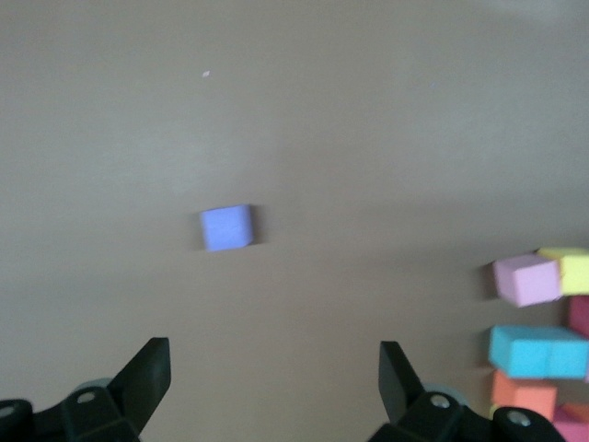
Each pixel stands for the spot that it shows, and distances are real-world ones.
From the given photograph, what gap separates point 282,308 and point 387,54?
17.50 inches

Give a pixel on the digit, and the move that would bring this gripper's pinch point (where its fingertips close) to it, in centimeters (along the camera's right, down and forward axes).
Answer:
(414,401), offset (4.7, -0.7, -5.4)

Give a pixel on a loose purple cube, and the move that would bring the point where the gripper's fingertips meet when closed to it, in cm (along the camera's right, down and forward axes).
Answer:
(227, 227), offset (-9.3, -5.8, 36.8)

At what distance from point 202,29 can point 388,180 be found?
37.7cm

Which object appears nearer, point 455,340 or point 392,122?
point 392,122

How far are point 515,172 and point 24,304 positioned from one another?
86.3cm

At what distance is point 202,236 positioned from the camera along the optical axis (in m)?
0.597

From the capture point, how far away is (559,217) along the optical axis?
1.910 feet

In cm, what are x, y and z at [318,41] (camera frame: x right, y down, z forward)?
(3.3, -28.5, 55.3)

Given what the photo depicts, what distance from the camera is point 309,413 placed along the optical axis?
2.085 ft

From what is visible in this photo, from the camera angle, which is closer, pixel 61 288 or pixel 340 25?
pixel 340 25

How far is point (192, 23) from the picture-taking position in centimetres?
55.3

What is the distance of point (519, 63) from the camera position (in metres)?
0.551

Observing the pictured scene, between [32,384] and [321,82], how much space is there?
0.732m

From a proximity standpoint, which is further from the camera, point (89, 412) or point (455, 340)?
point (455, 340)

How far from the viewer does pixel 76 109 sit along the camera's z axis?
574mm

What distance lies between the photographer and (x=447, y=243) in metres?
0.591

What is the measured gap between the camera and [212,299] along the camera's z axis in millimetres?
612

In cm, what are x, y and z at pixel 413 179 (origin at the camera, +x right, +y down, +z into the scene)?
(18.9, -7.4, 57.8)
